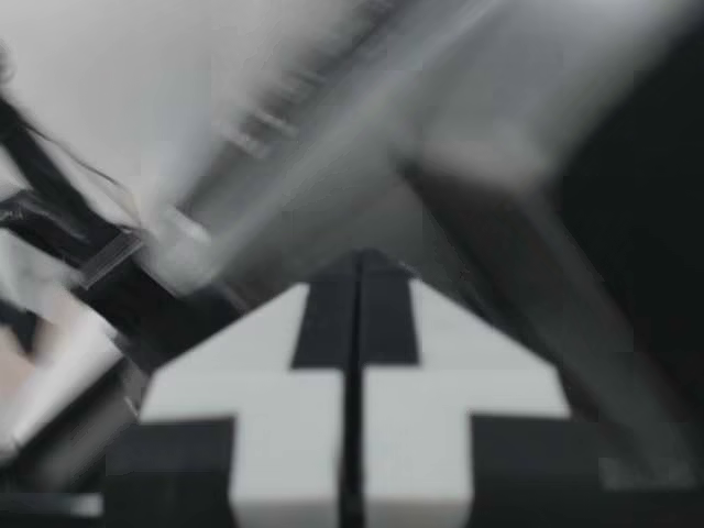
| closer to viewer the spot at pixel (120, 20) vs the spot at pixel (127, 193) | the spot at pixel (120, 20) |
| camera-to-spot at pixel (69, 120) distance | 974 mm |
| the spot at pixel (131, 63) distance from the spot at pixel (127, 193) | 201 mm |
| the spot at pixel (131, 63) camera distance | 928 mm |
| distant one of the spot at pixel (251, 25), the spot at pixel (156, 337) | the spot at pixel (251, 25) |
